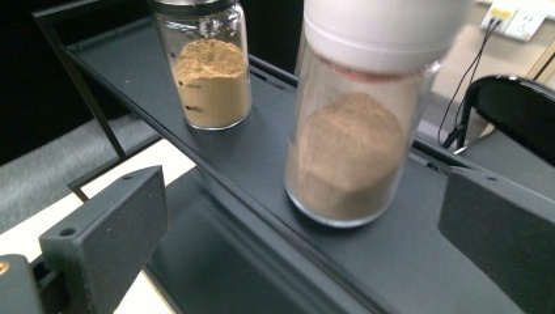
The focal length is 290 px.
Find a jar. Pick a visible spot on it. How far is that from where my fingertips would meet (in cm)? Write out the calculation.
Where the fingertips would meet: at (299, 178), depth ≈ 11.2 cm
Jar: at (200, 29), depth ≈ 21.4 cm
Ahead = object depth − fingertip depth = 21.4 − 11.2 = 10.2 cm
Right of the fingertips ≈ -6.6 cm
Down from the fingertips ≈ -10.6 cm
Distance = √(ahead² + right² + down²) = √(10.2² + (-6.6)² + (-10.6)²) = 16.1 cm
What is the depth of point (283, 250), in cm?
49.0
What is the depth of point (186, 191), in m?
0.568
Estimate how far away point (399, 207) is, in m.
0.230
